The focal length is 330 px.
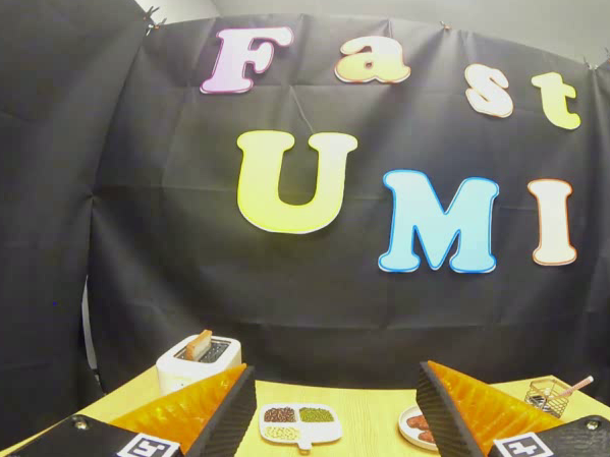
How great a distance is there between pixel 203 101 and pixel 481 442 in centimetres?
106.6

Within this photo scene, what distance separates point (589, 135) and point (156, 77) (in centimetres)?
157.9

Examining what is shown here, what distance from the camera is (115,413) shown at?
0.486m

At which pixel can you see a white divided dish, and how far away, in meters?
[300, 424], 0.497 meters

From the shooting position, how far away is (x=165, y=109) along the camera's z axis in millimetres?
922

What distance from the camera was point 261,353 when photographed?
2.596 ft

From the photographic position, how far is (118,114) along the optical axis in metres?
0.927

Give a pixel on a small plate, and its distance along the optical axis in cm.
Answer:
(416, 426), 48.9 cm

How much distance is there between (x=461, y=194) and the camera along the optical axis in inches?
32.89

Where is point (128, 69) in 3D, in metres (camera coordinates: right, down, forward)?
(-0.657, -0.659, 0.961)

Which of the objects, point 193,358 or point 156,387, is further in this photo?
point 156,387

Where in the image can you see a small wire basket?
(547, 392)

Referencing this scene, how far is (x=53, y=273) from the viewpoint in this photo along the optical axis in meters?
0.730

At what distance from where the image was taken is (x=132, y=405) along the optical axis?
20.96 inches

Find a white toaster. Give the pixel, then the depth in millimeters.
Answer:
(204, 367), 506 millimeters

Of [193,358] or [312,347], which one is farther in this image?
[312,347]

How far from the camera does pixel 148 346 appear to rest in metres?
0.823

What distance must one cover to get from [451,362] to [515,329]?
0.732ft

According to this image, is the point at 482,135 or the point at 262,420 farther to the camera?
the point at 482,135

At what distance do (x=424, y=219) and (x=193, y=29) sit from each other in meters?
1.124

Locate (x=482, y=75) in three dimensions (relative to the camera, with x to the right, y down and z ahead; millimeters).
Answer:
(589, -613, 916)
